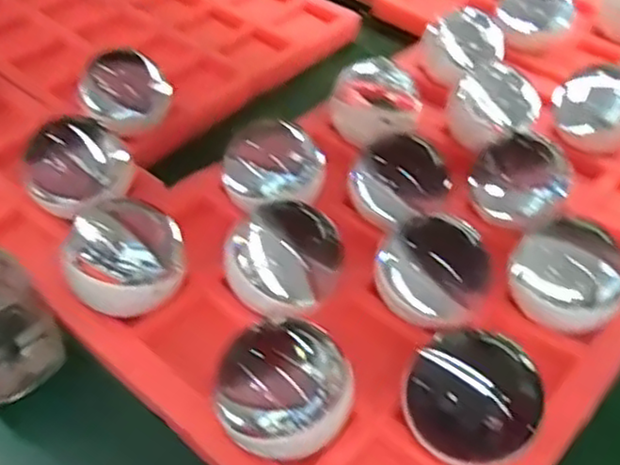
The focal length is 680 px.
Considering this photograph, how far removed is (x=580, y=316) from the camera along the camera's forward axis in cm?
42.7

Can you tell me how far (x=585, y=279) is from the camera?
428 millimetres

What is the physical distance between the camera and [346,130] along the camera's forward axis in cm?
59.4

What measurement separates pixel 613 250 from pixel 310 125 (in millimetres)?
288

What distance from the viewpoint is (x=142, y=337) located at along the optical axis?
45.2cm

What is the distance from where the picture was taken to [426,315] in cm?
43.0

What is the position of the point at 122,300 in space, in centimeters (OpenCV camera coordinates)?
(-11.9, 4.4, 43.4)

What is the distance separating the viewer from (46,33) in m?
0.762

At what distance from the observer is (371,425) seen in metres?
0.404

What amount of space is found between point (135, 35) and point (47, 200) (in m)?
0.306

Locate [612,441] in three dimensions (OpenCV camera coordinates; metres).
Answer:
(0.283, 0.196, 0.627)

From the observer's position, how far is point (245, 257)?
421 millimetres

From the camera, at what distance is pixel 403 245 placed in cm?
44.5

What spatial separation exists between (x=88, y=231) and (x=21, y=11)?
47.7 cm

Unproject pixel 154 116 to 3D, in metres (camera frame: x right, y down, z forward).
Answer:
(-0.135, -0.101, 0.598)

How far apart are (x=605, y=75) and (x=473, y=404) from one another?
35.3 centimetres

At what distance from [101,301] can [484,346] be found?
0.776 ft
